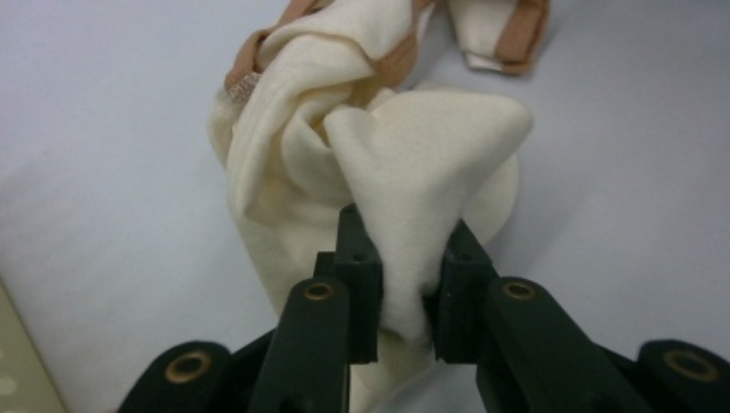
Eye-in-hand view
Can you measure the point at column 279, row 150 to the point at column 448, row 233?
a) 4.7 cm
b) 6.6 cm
a) 4.7 cm
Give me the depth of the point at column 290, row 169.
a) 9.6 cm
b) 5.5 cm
a) 9.6 cm
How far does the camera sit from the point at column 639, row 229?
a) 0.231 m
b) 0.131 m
b) 0.131 m
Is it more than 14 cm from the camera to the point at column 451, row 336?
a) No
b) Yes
a) No
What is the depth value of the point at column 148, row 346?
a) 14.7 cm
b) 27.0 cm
a) 14.7 cm
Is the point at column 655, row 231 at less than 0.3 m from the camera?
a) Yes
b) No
a) Yes
